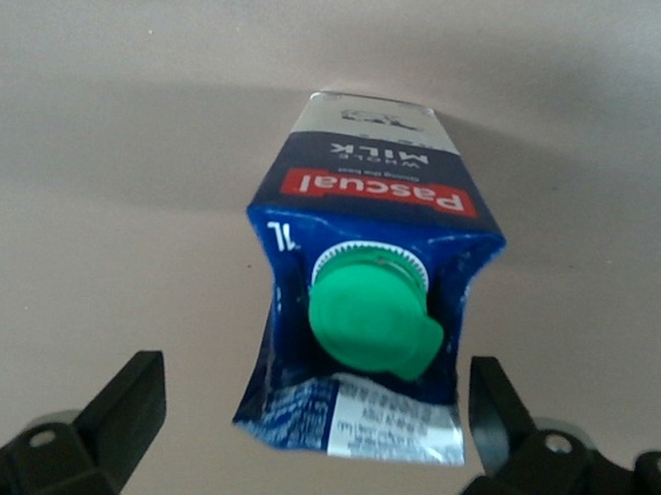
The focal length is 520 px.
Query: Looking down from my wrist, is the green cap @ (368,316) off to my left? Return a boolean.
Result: false
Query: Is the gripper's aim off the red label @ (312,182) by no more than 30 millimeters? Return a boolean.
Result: false
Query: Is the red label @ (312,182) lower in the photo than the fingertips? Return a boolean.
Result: false
